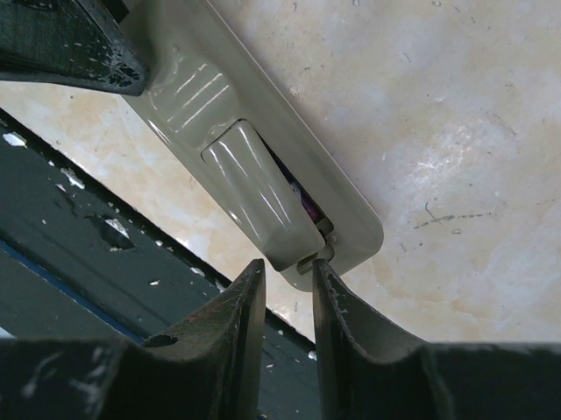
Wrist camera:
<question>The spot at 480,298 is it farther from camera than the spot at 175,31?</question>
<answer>yes</answer>
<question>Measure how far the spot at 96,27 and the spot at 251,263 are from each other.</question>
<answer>Just about 9 centimeters.</answer>
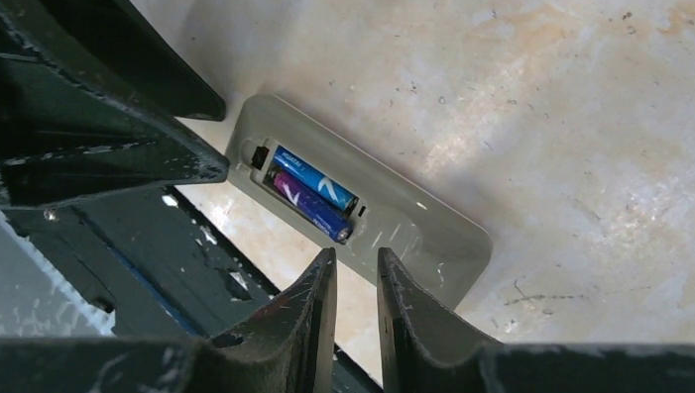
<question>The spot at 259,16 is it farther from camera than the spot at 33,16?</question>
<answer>yes</answer>
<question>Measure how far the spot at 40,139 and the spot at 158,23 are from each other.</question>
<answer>Just about 11 centimeters.</answer>
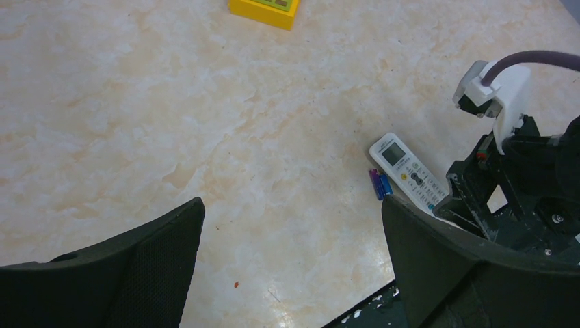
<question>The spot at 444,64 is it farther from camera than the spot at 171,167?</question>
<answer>yes</answer>
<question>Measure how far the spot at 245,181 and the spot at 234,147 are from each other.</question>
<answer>Just about 5 centimeters.</answer>
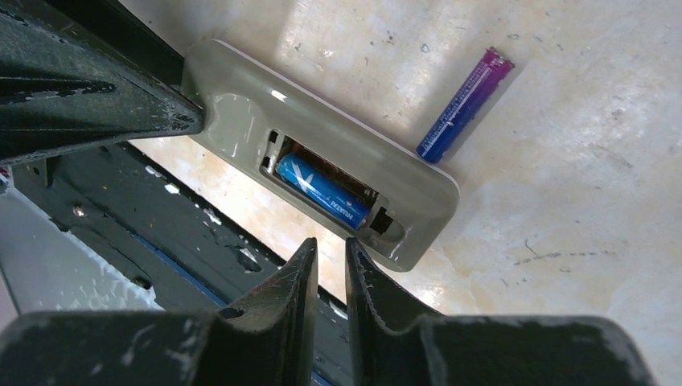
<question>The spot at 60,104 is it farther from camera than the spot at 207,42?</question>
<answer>no</answer>
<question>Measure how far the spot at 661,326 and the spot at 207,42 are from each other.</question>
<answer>Just about 21 centimeters.</answer>
